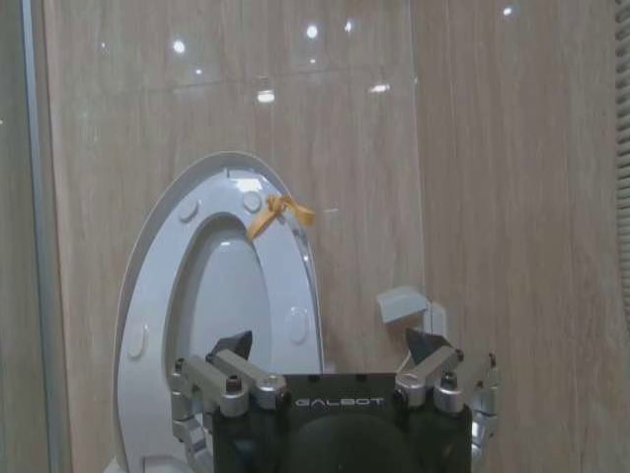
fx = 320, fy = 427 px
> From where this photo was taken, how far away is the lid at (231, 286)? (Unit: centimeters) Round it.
65 cm.
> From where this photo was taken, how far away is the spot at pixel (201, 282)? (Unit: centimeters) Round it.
65 cm.
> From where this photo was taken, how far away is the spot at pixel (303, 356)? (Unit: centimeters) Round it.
56 cm.
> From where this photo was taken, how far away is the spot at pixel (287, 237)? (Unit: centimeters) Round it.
61 cm.
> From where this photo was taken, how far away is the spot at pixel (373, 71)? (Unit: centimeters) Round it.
94 cm.
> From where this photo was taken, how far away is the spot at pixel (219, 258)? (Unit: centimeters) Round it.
66 cm.
